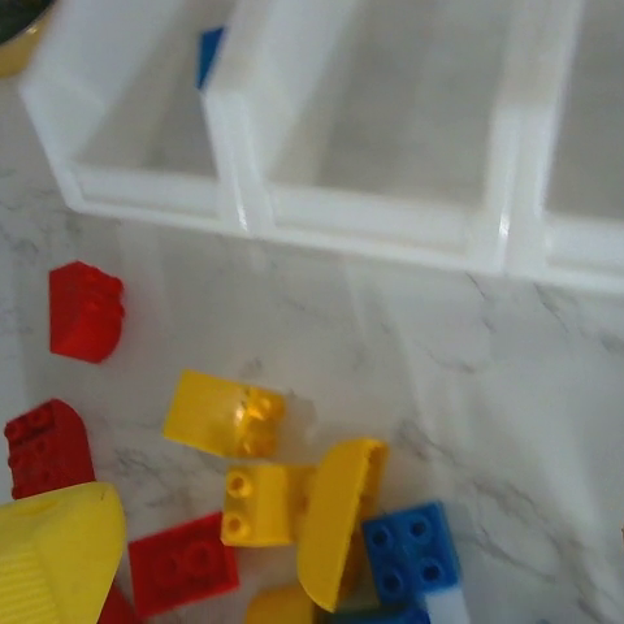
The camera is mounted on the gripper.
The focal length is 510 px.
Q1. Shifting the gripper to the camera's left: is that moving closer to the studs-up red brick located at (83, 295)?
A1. Yes

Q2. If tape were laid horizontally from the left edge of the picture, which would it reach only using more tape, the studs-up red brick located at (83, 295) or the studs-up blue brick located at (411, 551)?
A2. The studs-up blue brick

